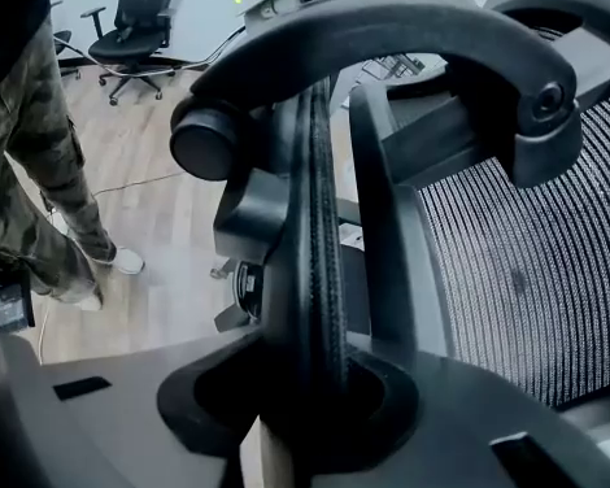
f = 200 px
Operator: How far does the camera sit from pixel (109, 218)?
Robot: About 0.75 metres
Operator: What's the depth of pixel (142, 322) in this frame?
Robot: About 0.72 metres
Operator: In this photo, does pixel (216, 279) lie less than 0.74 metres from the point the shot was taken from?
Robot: No
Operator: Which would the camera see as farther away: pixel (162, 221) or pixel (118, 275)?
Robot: Pixel (162, 221)
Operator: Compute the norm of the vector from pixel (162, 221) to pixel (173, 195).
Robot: About 0.17 metres
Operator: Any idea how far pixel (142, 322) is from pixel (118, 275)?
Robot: About 0.26 metres
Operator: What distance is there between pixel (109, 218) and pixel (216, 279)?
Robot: About 0.68 metres
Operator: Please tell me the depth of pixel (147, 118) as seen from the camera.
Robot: About 0.98 metres
